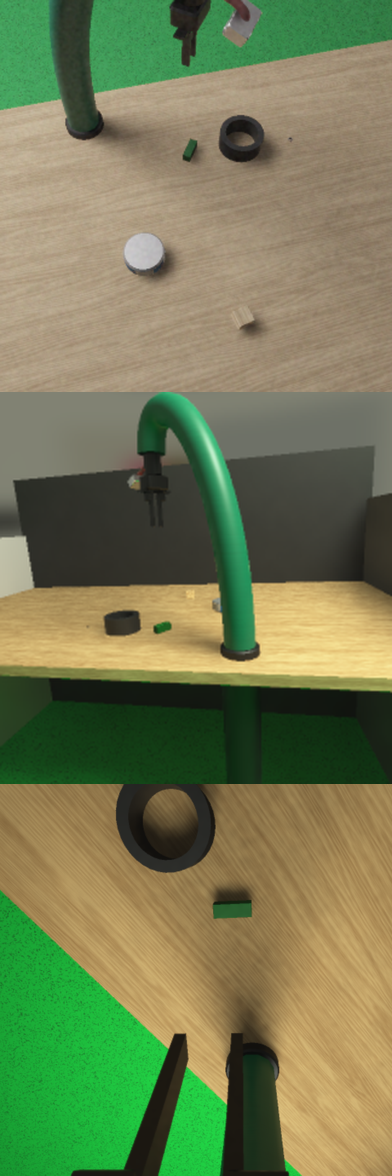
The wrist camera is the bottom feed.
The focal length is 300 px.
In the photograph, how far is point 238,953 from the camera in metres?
0.427

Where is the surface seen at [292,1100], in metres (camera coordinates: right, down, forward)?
(0.176, 0.219, 0.524)

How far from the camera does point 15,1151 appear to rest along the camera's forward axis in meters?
1.875

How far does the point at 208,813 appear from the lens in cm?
31.9

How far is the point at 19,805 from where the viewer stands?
39.8cm

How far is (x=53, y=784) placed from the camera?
0.381 metres

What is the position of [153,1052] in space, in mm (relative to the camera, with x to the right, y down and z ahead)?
(-190, 339, 1431)

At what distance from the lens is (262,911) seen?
39.6 centimetres

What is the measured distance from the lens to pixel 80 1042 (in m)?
1.468

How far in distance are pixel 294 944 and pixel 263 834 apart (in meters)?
0.149

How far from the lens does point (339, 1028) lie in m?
0.449

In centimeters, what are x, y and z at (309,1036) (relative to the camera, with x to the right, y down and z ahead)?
(18.6, 9.2, 46.4)

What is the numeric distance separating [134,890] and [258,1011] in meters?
0.250

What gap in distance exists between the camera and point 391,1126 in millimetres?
514
